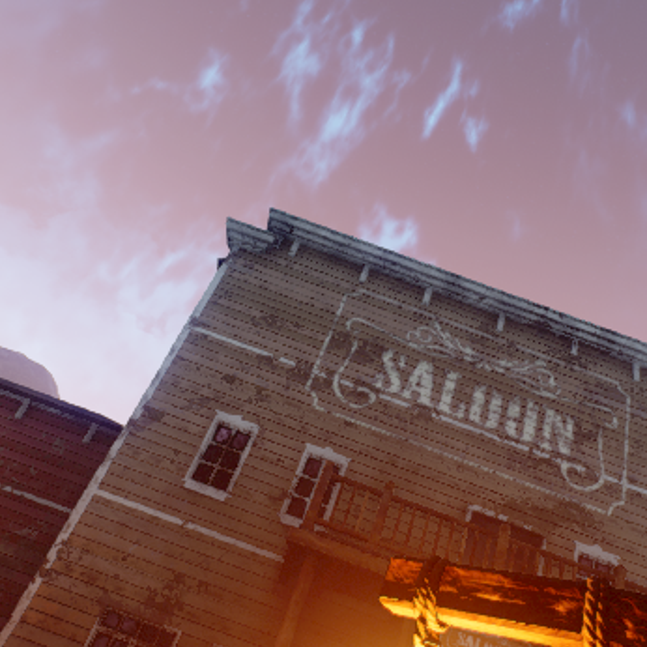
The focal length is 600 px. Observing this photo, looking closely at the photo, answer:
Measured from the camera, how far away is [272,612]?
11.0 metres

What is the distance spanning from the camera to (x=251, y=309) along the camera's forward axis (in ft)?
47.3

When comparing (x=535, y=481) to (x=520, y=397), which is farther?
(x=520, y=397)

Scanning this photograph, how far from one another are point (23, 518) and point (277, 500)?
627 centimetres

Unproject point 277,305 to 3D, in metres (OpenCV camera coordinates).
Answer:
(-1.02, -0.43, 14.55)

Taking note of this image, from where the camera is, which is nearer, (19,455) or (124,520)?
(124,520)

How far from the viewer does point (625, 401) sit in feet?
46.5

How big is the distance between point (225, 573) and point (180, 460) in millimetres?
2364

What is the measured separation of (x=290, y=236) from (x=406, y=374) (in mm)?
4746

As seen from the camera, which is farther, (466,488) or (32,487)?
(32,487)

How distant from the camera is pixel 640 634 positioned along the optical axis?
4.53 ft

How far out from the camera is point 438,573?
174 centimetres

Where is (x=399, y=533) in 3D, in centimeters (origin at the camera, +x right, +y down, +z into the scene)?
(158, 422, 1193)

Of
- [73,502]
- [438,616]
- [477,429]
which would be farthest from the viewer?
[73,502]

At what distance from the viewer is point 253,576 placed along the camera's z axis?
11.3 m

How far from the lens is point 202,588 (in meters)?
11.1

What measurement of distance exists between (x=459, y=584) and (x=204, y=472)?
1218cm

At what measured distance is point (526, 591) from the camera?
159cm

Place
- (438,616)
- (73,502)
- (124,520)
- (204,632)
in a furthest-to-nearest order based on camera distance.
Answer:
(73,502)
(124,520)
(204,632)
(438,616)

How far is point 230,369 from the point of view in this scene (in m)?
13.5

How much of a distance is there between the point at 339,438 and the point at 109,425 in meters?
6.09

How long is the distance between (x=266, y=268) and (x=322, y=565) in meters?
7.58

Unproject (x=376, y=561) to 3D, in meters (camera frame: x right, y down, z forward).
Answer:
(0.80, 3.38, 8.45)
